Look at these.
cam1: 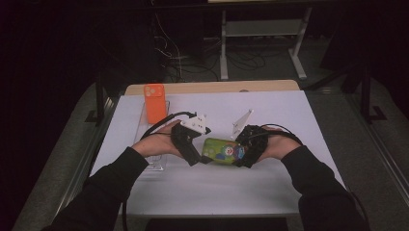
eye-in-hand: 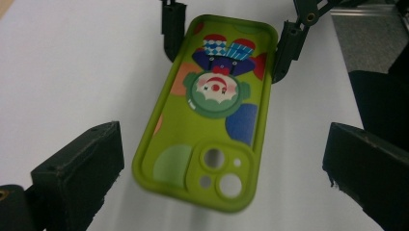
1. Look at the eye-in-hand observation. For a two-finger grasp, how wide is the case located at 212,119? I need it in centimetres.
7.7 cm
